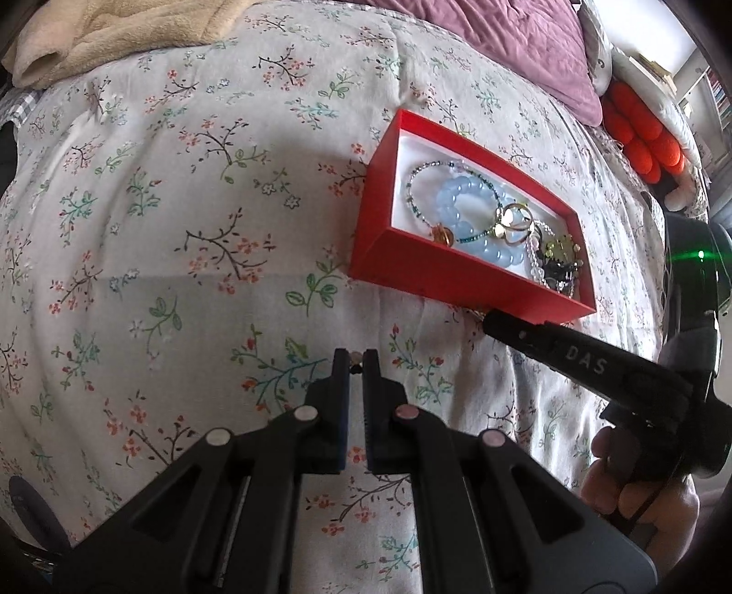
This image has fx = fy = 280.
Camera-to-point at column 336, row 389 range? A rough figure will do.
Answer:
approx. 93 millimetres
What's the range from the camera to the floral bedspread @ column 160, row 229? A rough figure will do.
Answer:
approx. 139 millimetres
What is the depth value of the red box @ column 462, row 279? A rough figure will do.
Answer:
approx. 144 millimetres
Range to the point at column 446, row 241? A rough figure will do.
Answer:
approx. 141 millimetres
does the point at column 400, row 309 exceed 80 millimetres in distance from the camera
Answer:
yes
